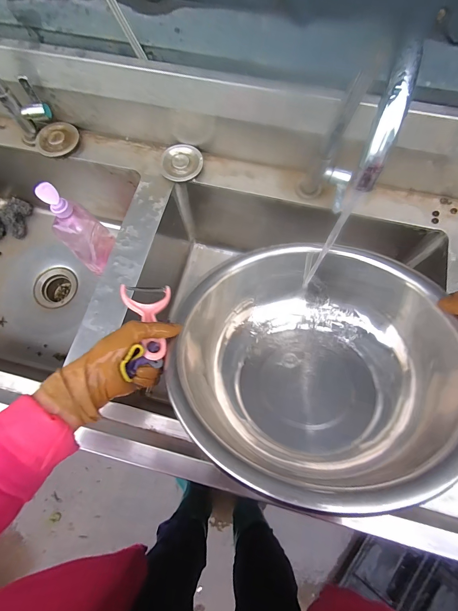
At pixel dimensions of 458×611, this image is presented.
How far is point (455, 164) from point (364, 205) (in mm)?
143

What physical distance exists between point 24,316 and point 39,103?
0.475m

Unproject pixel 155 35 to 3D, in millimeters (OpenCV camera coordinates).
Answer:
(-113, -413, 458)

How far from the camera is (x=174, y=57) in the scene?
474 millimetres

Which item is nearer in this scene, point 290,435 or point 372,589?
point 290,435

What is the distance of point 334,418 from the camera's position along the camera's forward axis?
16.24 inches

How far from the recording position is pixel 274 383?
456 mm

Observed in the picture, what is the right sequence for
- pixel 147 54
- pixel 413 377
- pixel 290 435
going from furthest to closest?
1. pixel 147 54
2. pixel 290 435
3. pixel 413 377

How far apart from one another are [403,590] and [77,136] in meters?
1.593

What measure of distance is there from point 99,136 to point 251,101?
322mm

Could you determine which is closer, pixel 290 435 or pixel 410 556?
pixel 290 435

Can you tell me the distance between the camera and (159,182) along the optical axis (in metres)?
0.569

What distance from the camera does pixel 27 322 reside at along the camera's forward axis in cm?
75.1

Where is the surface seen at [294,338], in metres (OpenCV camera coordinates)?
(0.107, 0.054, 0.492)

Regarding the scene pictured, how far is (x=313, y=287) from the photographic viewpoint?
0.497 meters

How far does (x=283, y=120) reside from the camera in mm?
493

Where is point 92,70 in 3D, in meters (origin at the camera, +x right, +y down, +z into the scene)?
(-0.225, -0.386, 0.492)

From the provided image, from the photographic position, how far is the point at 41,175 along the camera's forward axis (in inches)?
32.46

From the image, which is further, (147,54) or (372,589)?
(372,589)

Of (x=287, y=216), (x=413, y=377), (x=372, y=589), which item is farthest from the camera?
(x=372, y=589)

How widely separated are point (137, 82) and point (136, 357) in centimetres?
48.2

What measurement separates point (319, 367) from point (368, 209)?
310 millimetres

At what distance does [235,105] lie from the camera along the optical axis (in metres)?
0.514
